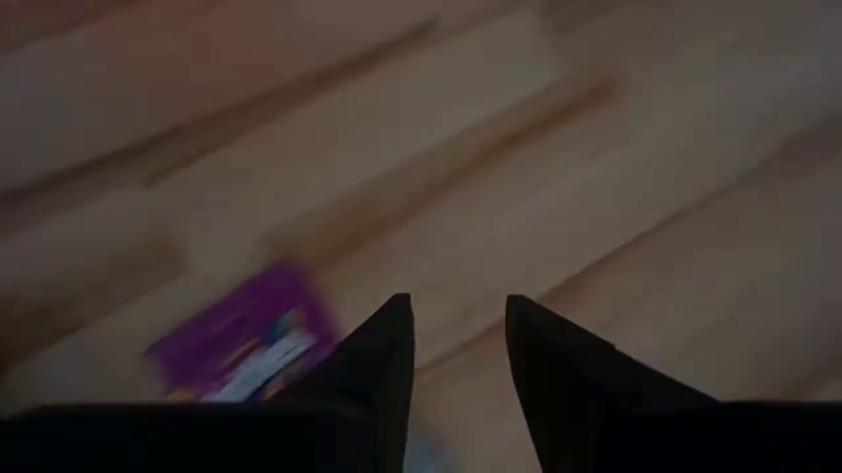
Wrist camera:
Input: How far off are the gripper fingertips from the purple candy, in centimeters? Just the number.
Output: 13.1
